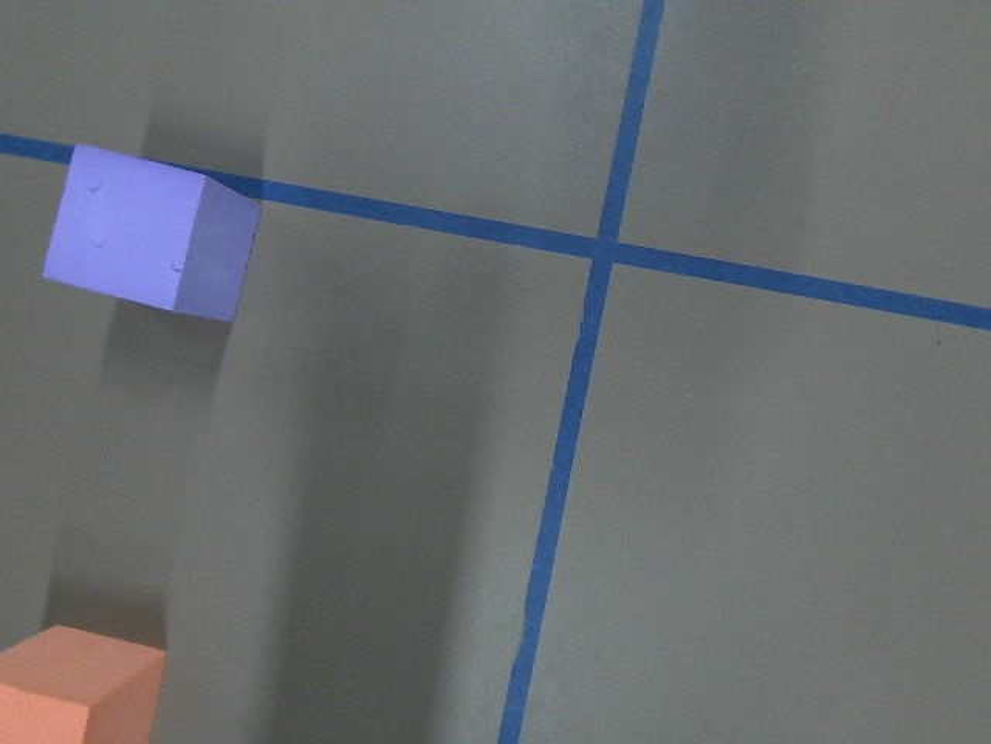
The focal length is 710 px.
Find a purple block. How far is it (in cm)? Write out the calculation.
Location: (152, 233)
Edges: (136, 302), (170, 166)
Apparent size = √((170 − 136)² + (302 − 166)²) = 140 px
True size ≈ 6.0 cm
Distance = focal length × true size ÷ apparent size = 710 × 6.0 ÷ 140 = 30.4 cm
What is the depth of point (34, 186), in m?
0.371
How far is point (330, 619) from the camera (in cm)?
35.9
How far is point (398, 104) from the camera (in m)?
0.360
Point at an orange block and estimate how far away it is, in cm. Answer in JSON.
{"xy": [73, 685], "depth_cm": 31.4}
